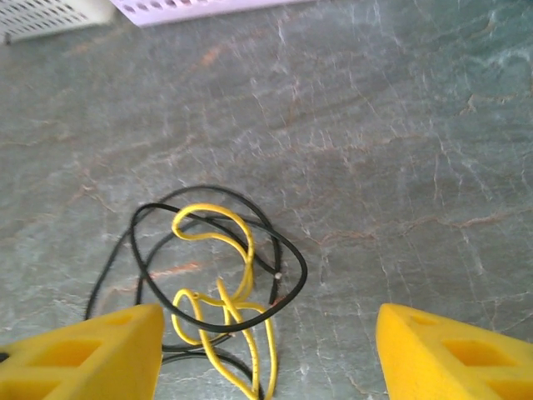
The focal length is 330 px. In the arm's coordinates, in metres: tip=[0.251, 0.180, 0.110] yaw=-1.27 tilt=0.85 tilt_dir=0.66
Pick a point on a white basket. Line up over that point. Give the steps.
White basket: at (25, 18)
Spot straight below the gripper: (335, 314)
Gap right in the image ≈ -0.276 m
Gap up in the image ≈ 0.273 m
Image right, in the arm's axes = (cos(yaw), sin(yaw)) = (cos(-1.27), sin(-1.27)) = (0.296, -0.955)
Image up, in the arm's axes = (-sin(yaw), cos(yaw)) = (0.955, 0.296)
Move = gap right × image right + gap up × image up = -0.276 × (0.296, -0.955) + 0.273 × (0.955, 0.296) = (0.179, 0.344) m
Goal = tip + move = (0.251, 0.180) + (0.179, 0.344) = (0.430, 0.524) m
Length of the move = √(0.179² + 0.344²) = 0.388 m
Lined up before the move (within 0.02 m)? 0.388 ≥ 0.02, so no
